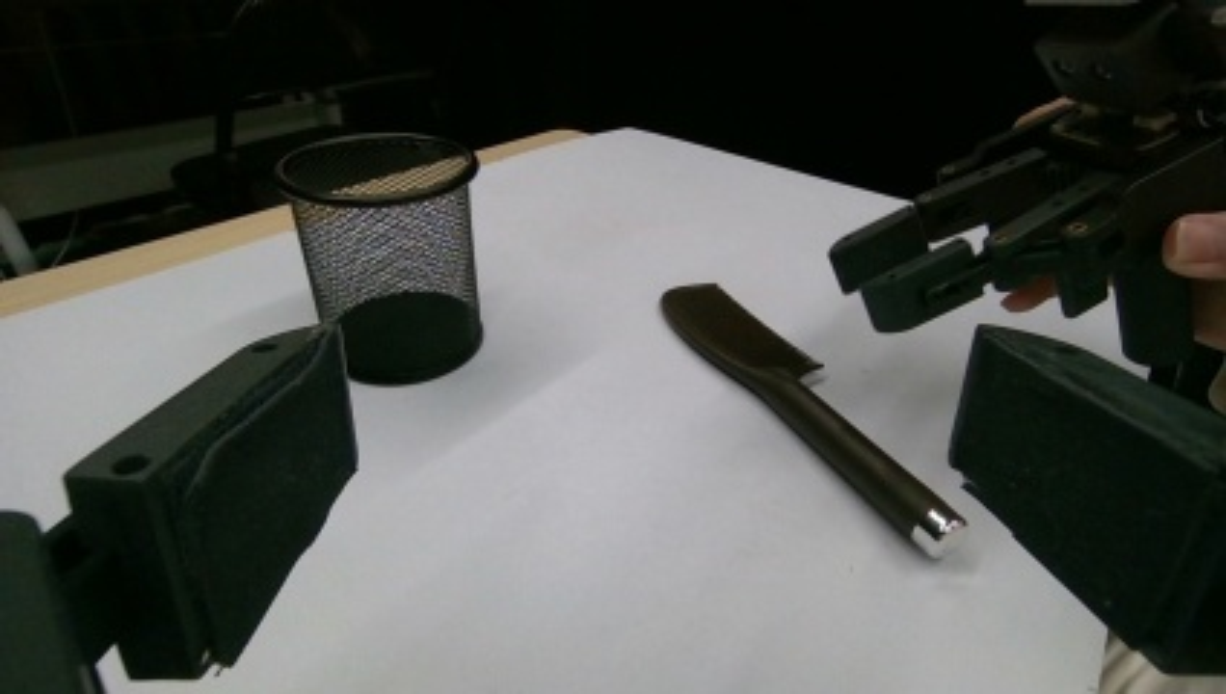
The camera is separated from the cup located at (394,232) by 27 centimeters.
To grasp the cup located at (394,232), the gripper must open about 7 centimeters.
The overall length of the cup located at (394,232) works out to 13 centimeters.
